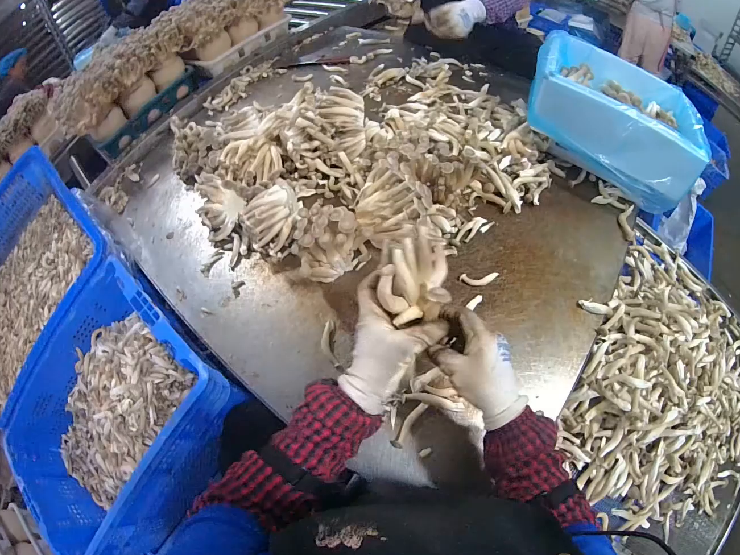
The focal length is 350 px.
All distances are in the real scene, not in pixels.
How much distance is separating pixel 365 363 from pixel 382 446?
0.760 feet

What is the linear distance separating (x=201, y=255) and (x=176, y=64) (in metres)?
0.83

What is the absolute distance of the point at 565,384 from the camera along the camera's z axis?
525 millimetres

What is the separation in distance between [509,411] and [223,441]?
0.58 metres

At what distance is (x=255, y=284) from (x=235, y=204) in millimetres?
177

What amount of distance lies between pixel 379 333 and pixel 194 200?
0.69 meters

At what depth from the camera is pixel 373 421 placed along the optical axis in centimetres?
35.1

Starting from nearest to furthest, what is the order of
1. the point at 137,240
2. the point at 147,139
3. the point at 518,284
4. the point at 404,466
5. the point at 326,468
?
the point at 326,468, the point at 404,466, the point at 518,284, the point at 137,240, the point at 147,139

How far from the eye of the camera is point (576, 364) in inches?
21.23

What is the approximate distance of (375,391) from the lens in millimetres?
349

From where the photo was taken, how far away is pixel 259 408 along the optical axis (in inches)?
24.24

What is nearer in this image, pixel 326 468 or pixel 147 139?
pixel 326 468

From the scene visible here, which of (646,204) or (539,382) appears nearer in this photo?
(539,382)

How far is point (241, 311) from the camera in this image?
25.56 inches

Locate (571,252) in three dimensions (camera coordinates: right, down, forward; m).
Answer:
(0.411, -0.054, 0.635)

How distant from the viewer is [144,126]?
3.092 feet

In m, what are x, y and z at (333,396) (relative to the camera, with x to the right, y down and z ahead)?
(-0.038, 0.121, 0.340)

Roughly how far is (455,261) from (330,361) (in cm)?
29.4

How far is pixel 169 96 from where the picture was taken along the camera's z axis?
0.99m

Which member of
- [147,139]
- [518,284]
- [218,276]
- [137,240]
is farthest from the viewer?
[147,139]

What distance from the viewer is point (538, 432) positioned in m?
0.31

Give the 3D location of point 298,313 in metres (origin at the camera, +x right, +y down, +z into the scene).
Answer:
(-0.132, 0.066, 0.633)

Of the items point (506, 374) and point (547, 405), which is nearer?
point (506, 374)
